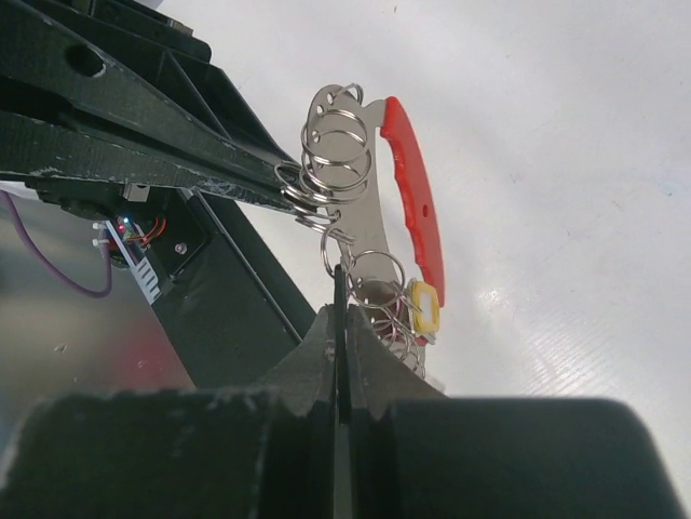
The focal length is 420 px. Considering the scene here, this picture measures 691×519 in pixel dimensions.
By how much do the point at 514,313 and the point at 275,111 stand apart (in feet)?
1.10

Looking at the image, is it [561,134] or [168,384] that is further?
[168,384]

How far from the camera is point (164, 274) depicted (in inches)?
19.84

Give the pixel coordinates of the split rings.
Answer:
(338, 151)

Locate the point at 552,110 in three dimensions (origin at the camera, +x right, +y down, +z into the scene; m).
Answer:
(0.185, -0.138, 0.376)

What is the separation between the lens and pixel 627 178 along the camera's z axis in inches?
13.68

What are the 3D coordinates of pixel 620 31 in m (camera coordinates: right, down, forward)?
(0.238, -0.203, 0.363)

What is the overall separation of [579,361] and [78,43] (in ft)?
1.24

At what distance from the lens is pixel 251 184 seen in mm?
146

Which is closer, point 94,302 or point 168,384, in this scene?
point 168,384

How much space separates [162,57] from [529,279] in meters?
0.33

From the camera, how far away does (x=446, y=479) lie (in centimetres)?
3.0

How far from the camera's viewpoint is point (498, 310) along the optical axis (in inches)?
14.59

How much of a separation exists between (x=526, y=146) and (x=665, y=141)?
4.16 inches

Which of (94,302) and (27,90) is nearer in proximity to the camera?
(27,90)

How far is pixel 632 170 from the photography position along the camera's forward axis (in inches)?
13.67

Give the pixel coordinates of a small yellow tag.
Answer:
(423, 308)

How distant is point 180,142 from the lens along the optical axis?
0.448ft

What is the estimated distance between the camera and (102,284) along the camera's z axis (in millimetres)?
544
